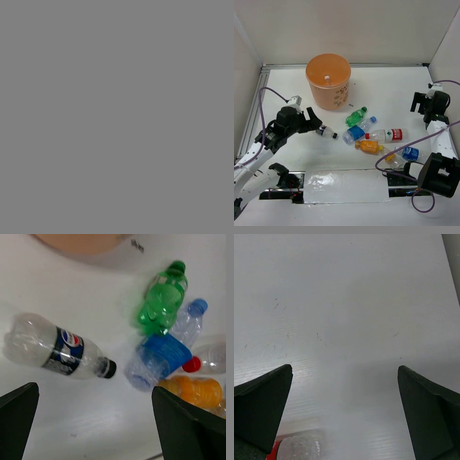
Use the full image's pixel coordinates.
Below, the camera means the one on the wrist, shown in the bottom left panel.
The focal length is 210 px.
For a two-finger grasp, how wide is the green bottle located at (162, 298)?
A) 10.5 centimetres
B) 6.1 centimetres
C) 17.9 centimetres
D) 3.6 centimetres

B

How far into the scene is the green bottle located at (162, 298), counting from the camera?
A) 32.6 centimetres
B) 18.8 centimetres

A

